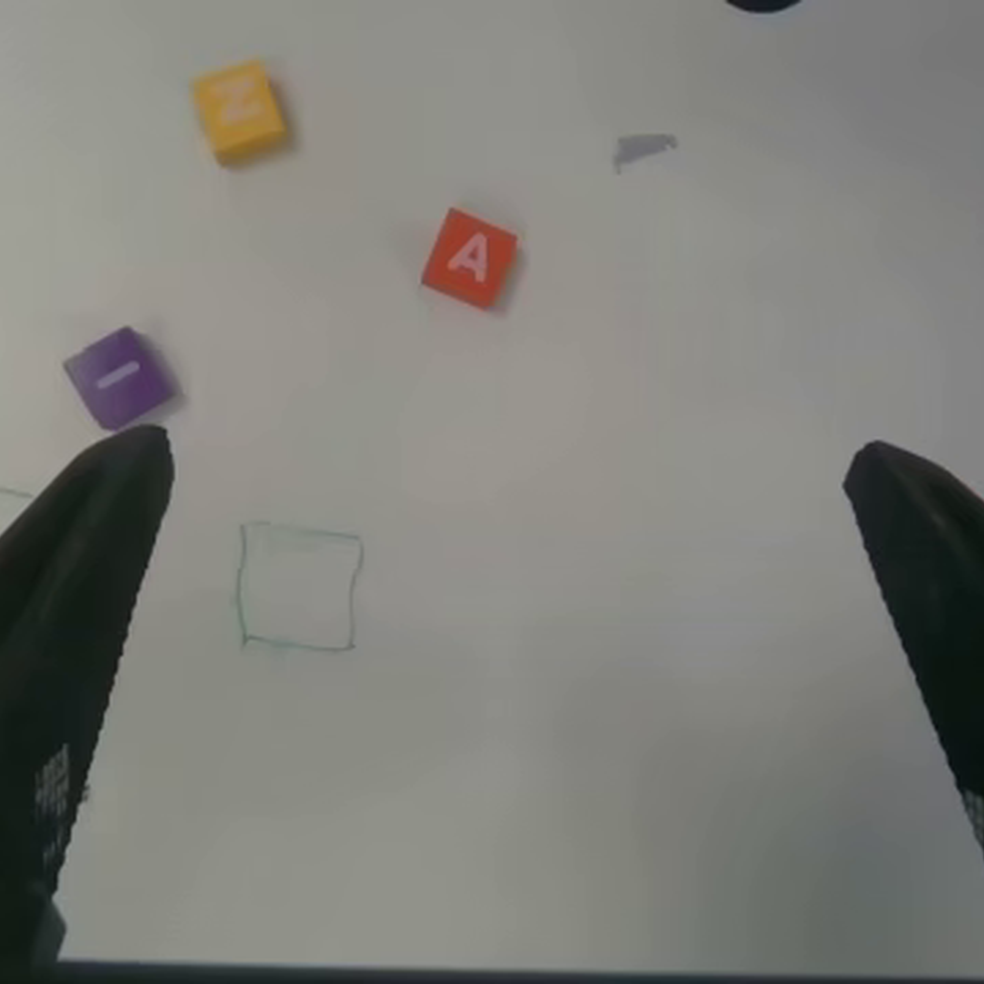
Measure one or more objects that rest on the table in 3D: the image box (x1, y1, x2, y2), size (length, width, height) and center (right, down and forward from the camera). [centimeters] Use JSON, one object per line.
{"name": "yellow letter block", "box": [194, 60, 287, 164], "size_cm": [3.3, 3.0, 1.6], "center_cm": [-10.0, -14.9, 34.9]}

